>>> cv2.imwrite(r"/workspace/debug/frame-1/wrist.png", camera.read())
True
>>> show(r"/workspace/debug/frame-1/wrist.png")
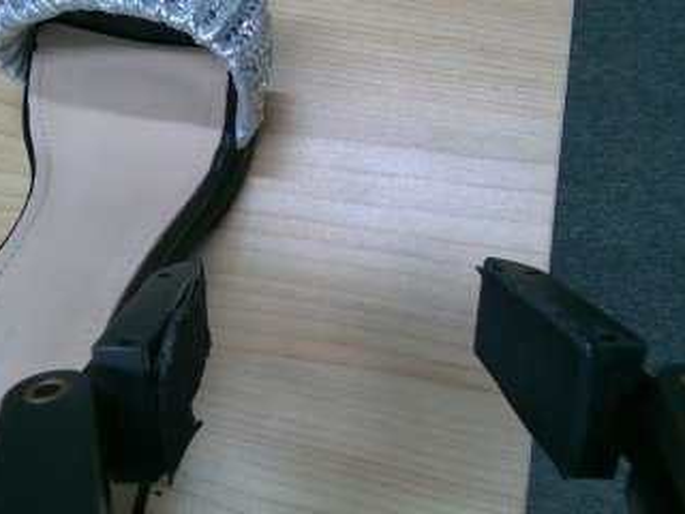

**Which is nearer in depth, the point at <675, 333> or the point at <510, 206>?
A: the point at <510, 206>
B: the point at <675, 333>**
A

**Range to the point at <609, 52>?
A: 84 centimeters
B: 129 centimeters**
A

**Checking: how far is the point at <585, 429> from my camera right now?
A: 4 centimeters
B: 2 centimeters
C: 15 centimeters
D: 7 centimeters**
D

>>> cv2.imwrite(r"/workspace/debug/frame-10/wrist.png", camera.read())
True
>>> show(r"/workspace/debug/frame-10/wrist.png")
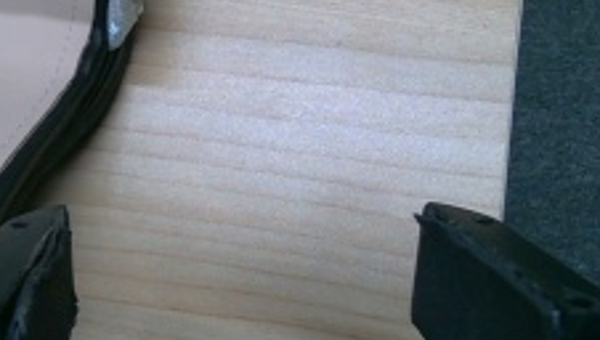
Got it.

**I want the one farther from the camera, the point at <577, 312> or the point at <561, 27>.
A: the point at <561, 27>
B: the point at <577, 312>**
A

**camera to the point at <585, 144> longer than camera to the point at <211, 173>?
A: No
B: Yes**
B

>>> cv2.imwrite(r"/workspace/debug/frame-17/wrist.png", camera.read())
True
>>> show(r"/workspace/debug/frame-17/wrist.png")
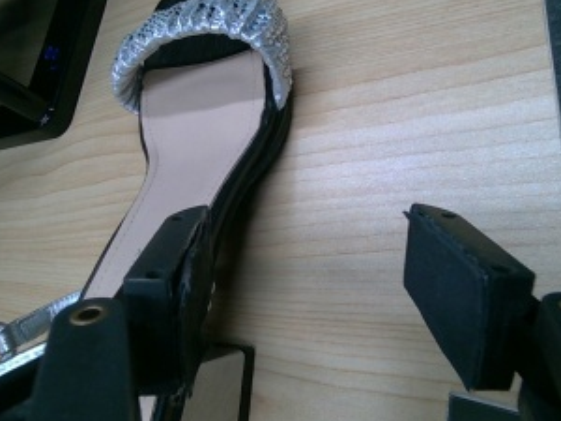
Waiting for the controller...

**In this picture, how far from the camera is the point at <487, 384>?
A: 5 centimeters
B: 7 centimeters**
B

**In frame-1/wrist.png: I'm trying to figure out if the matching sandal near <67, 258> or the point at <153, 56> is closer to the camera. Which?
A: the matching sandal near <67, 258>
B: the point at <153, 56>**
A

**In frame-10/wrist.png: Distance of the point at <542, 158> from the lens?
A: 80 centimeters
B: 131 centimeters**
A

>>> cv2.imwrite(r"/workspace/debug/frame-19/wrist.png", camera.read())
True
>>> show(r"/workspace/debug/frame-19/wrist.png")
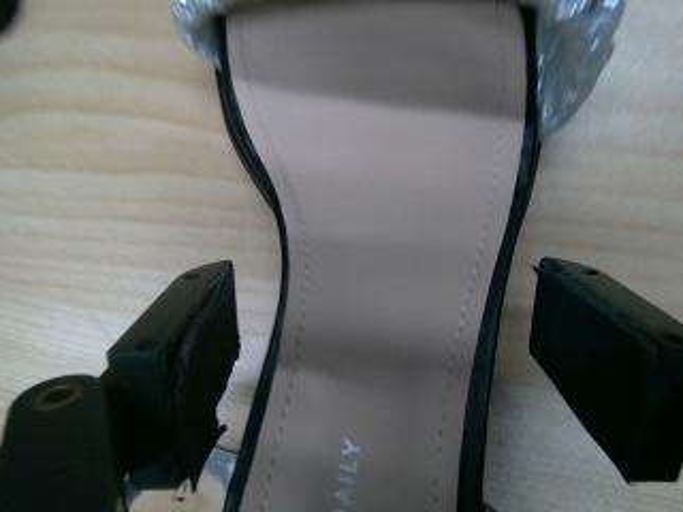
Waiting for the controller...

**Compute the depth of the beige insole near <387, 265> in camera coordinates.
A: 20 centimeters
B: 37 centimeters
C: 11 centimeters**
C

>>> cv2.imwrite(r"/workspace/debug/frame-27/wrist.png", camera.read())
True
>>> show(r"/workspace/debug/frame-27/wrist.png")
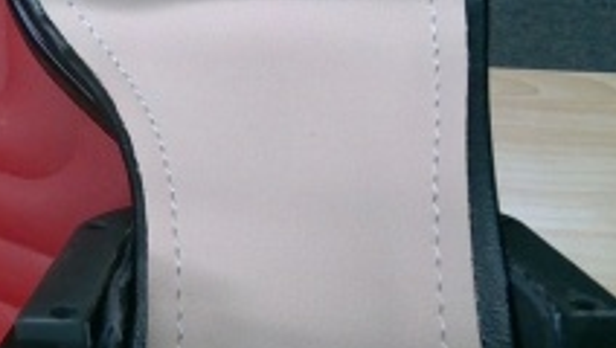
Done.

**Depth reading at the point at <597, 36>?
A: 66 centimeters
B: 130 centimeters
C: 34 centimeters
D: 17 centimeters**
B

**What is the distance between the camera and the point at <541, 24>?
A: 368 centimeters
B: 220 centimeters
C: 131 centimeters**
C

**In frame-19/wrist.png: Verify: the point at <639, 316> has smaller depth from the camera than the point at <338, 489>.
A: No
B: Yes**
B

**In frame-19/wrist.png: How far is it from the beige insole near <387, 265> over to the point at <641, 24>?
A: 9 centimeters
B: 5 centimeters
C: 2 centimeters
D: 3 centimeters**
A

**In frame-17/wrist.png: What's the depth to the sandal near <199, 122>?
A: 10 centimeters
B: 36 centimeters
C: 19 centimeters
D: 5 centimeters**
C

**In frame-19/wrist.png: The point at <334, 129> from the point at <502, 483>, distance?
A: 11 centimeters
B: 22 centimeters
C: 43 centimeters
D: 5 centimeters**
A

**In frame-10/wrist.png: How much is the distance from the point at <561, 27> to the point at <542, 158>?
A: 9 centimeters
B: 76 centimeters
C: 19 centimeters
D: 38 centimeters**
C

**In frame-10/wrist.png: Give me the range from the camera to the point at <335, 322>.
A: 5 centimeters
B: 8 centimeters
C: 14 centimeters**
C

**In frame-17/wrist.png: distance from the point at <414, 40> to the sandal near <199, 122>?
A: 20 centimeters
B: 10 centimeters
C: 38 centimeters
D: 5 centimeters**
B

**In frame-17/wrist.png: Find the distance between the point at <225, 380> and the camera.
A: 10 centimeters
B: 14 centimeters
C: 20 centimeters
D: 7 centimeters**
B

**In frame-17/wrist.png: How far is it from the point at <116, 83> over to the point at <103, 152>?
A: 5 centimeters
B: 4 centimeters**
A

